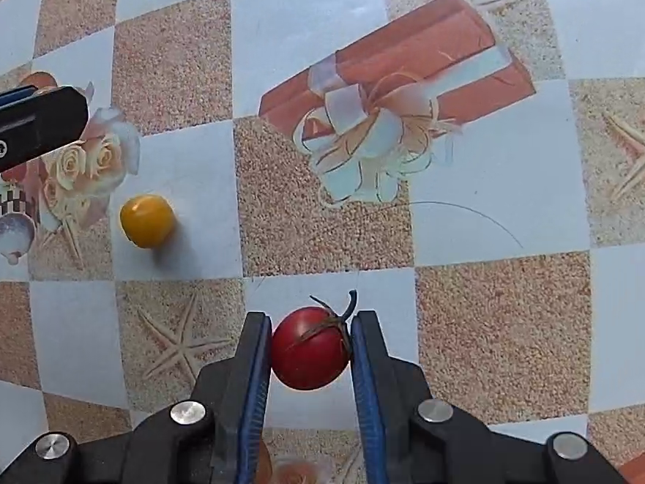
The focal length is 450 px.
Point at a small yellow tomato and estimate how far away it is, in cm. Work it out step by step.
Location: (146, 220)
Endpoints: (128, 240), (168, 200)
Span in pixels = √((168 − 128)² + (240 − 200)²) = 57 px
True span ≈ 2.3 cm
Distance = focal length × true span / span in pixels = 450 × 2.3 / 57 = 18.2 cm
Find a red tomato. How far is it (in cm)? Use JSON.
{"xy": [309, 347], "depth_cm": 11.1}
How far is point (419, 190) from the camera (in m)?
0.160
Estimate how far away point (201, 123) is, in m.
0.184
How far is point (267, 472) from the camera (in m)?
0.168
